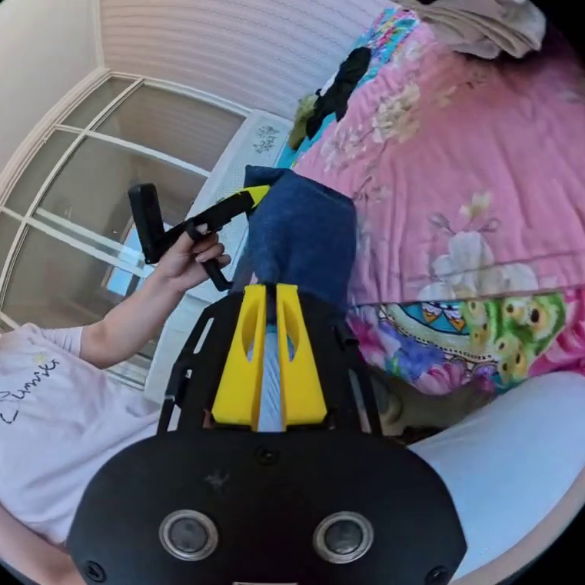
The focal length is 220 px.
From where the picture was taken, the point at (x=174, y=135) is about 2.05 m away.
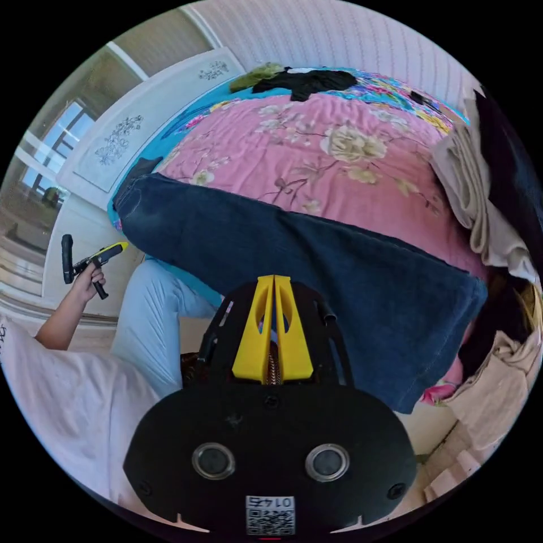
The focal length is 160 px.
From where the picture was taken, the point at (x=169, y=199) is about 0.44 m away.
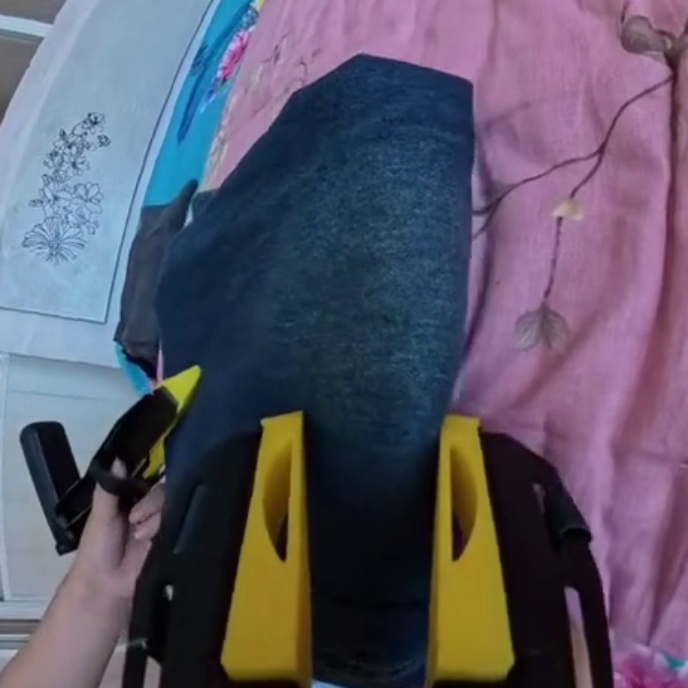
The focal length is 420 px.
From where the picture was taken, the point at (x=39, y=566) is about 1.34 m away.
